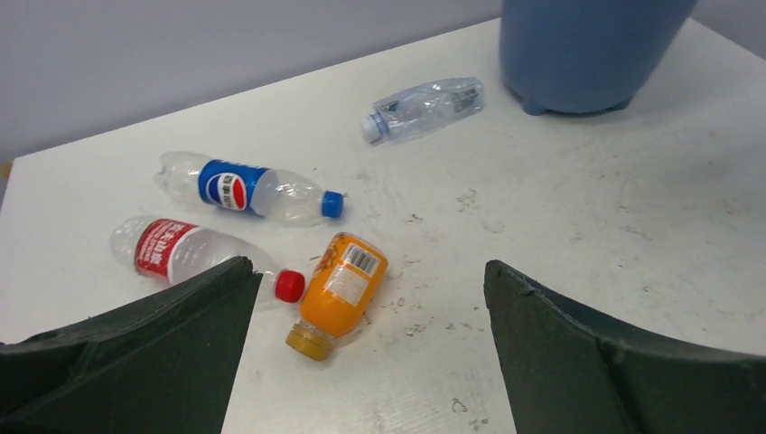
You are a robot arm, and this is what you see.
Okay, and how long is the orange bottle in m?
My estimate is 0.117 meters.
With the gripper opened to 0.04 meters, will the orange bottle fit between the fingers? Reply YES or NO.
NO
